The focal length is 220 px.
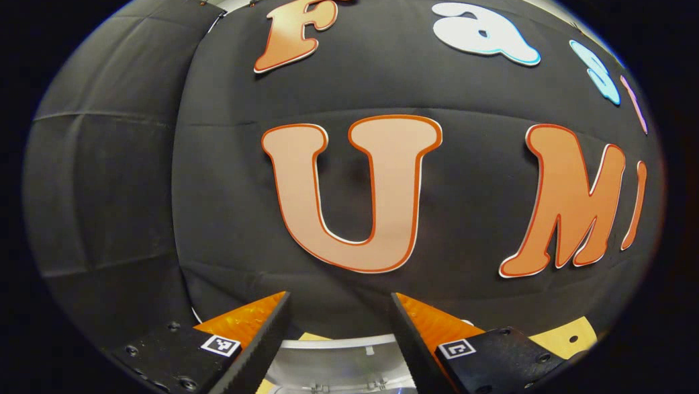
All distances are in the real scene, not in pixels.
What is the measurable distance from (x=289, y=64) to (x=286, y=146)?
0.231 metres

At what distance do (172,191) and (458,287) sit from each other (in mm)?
774

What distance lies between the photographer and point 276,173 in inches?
17.17

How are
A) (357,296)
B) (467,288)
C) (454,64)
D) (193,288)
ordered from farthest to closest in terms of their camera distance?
(193,288)
(357,296)
(467,288)
(454,64)

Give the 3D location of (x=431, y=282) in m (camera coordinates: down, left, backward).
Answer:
(0.193, -0.164, -0.375)

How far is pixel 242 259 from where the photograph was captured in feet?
1.598

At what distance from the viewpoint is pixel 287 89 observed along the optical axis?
0.405 m

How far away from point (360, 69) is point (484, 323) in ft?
2.267

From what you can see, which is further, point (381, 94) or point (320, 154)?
point (320, 154)

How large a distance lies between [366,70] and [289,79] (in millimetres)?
179

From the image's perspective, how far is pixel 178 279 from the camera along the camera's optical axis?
1.561 feet

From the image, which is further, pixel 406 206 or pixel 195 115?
pixel 195 115

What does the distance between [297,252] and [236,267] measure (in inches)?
7.88

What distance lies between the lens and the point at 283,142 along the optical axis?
41.4cm

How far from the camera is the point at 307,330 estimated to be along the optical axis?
0.504 metres

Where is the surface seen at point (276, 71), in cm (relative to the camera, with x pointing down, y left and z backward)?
(-33.7, 17.0, -40.8)

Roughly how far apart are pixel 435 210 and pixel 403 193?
0.226ft

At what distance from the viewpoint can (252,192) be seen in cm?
46.3

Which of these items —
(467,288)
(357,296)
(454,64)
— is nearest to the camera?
(454,64)

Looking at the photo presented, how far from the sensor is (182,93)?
1.435ft

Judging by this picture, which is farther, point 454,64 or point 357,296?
point 357,296

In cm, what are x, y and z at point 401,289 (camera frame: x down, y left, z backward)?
(21.7, -10.9, -39.9)

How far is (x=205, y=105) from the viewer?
0.442m
